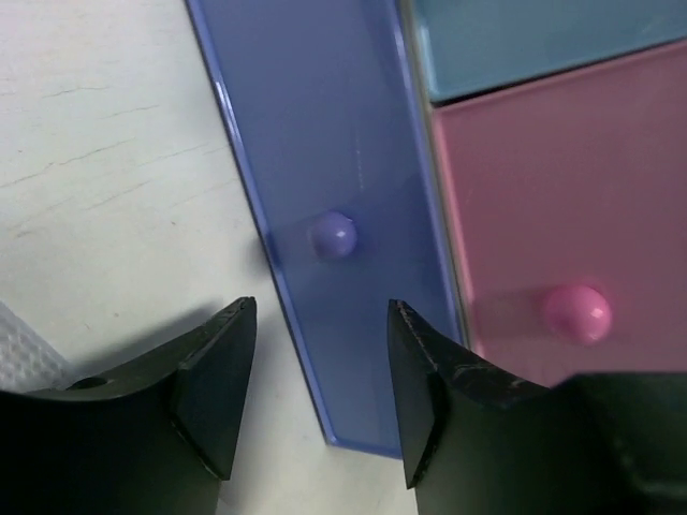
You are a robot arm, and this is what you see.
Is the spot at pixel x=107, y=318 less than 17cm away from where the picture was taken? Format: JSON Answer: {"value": true}
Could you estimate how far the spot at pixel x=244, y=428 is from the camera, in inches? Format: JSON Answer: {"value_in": 6.5}
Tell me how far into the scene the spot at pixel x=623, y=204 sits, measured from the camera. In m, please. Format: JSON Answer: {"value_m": 0.126}
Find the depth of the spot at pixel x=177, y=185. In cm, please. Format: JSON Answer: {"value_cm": 14.9}
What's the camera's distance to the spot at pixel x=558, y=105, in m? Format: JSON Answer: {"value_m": 0.123}
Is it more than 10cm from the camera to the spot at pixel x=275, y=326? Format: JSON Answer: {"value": true}
